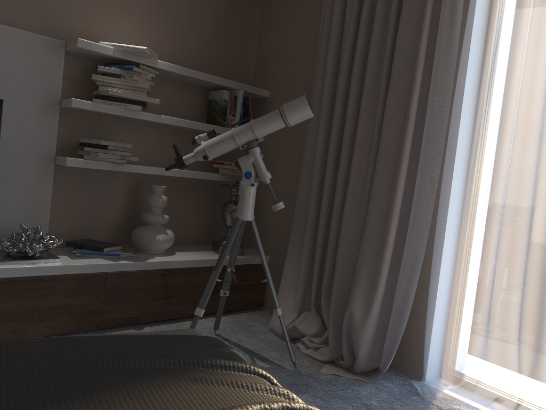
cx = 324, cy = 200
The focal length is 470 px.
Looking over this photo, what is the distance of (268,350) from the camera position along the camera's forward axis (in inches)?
104

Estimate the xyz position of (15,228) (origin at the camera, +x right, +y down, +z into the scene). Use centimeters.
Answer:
(-172, 16, 261)

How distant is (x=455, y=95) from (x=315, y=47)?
1.21 m

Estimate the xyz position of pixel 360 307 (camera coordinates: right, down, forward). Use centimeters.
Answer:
(18, 55, 240)

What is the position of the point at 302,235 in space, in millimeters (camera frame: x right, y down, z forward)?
(-143, 220, 2970)

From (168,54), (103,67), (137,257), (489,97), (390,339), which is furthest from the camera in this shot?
(168,54)

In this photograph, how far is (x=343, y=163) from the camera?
106 inches

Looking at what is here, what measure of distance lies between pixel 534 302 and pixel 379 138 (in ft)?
3.69

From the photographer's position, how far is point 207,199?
349cm

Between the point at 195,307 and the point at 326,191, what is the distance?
114cm

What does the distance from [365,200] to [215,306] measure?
131 cm

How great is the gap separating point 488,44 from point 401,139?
23.9 inches

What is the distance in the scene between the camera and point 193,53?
3.28 metres

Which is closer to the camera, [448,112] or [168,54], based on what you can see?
[448,112]

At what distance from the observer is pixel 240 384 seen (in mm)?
861

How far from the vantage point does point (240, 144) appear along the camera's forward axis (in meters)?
2.39

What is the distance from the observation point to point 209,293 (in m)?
2.28

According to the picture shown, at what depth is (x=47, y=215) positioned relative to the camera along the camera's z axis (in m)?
2.71

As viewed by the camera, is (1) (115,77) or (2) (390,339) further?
(1) (115,77)

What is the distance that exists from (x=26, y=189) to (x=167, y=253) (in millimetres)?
873

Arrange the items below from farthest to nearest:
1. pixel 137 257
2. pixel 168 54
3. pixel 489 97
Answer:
pixel 168 54 > pixel 137 257 > pixel 489 97

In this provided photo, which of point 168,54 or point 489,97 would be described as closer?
point 489,97

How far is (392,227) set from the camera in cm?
237
